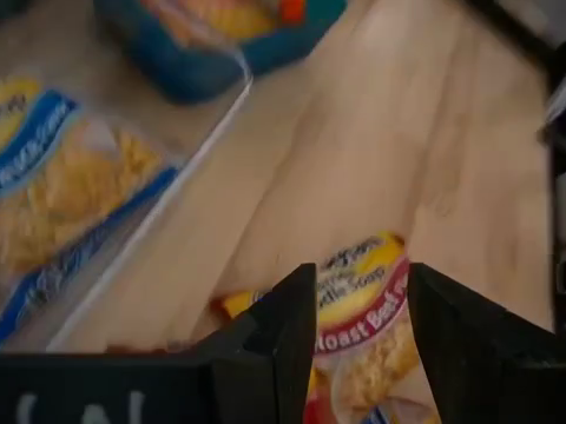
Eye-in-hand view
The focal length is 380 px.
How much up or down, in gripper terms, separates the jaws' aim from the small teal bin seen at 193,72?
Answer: 5.9 centimeters up.
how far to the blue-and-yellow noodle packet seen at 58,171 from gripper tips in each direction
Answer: 15.6 centimeters to the left / 0.8 centimeters up / 10.1 centimeters forward.
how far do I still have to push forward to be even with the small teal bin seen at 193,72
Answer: 18.9 centimeters.
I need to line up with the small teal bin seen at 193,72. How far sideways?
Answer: 10.8 centimeters to the left.
